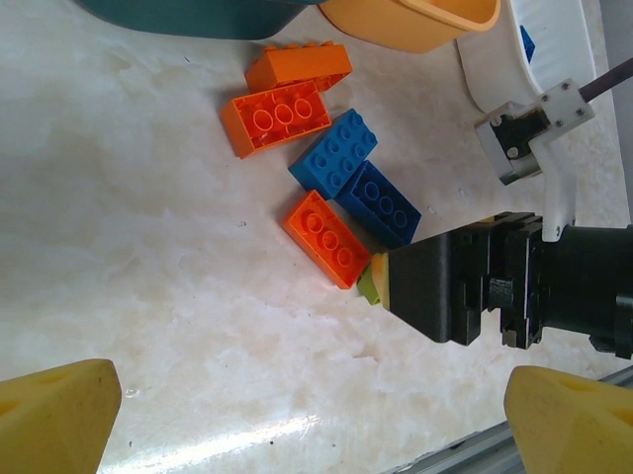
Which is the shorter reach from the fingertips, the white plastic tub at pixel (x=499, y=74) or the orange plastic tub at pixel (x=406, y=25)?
The orange plastic tub sits closer.

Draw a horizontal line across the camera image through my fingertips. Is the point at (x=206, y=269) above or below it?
The point at (x=206, y=269) appears above the fingertips in the camera image.

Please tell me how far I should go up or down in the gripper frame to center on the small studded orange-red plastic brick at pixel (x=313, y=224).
Shift 3.2 centimeters down.

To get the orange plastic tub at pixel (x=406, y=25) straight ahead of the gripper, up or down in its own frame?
It's up.

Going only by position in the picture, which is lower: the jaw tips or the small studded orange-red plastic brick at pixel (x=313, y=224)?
The jaw tips are lower in the picture.

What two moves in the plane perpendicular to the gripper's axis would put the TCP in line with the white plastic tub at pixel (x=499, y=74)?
It's 17.2 centimeters right and 5.4 centimeters up in the gripper's frame.

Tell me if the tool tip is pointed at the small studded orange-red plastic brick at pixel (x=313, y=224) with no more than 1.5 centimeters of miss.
No.

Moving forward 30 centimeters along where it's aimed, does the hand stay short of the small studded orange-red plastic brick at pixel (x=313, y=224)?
No.

